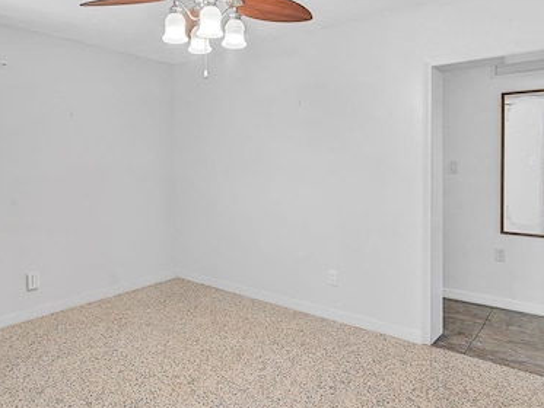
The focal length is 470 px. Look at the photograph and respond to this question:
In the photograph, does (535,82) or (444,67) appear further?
(535,82)

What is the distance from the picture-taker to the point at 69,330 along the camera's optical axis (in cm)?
336

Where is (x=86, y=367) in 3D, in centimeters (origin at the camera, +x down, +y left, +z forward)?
(100, 114, 281)

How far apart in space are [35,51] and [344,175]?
262 cm

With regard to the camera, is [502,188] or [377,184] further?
[502,188]

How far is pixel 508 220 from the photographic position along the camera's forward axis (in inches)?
166

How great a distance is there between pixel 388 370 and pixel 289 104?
2.10 meters

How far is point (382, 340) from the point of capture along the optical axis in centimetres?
347

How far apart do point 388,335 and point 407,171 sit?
1.18 meters

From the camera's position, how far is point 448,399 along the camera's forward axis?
272cm

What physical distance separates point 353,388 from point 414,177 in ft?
4.74

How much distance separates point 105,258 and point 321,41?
264 cm

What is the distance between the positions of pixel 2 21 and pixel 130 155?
5.25ft

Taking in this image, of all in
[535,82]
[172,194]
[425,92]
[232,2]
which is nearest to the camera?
[232,2]

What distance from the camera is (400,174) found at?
3.42 meters

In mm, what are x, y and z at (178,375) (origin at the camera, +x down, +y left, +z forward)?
(1008, 563, 2800)

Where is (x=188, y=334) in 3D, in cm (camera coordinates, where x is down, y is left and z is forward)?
(94, 61, 340)

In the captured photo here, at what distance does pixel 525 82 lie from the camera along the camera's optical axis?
13.2 ft

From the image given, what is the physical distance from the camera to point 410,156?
3367mm

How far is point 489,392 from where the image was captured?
9.27 feet

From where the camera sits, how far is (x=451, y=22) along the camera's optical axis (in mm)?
3124

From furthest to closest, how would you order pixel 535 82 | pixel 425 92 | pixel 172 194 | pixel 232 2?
1. pixel 172 194
2. pixel 535 82
3. pixel 425 92
4. pixel 232 2
